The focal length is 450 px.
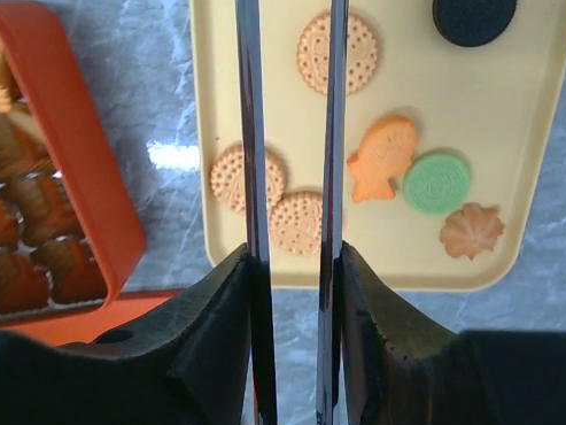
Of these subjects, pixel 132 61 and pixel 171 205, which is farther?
pixel 171 205

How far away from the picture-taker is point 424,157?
0.287 meters

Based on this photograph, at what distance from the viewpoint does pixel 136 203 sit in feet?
1.054

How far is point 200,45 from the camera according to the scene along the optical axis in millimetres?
265

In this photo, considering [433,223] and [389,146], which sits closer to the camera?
[389,146]

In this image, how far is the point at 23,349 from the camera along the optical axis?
35 mm

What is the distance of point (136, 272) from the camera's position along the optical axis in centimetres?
34.7

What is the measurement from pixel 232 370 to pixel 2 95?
0.706ft

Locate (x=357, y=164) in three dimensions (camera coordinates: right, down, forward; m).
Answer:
(0.048, -0.030, 0.284)

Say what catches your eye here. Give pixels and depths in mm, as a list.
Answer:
- tray (488, 109): 277 mm

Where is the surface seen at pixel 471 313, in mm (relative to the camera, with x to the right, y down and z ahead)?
(150, 80, 352)

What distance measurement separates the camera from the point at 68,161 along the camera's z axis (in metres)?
0.254

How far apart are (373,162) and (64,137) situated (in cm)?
18.0

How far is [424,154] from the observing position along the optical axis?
291 mm

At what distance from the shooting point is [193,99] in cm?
28.7

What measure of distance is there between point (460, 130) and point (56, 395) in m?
0.287

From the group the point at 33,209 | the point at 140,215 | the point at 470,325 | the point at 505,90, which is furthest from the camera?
the point at 470,325

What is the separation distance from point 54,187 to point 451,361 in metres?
0.325
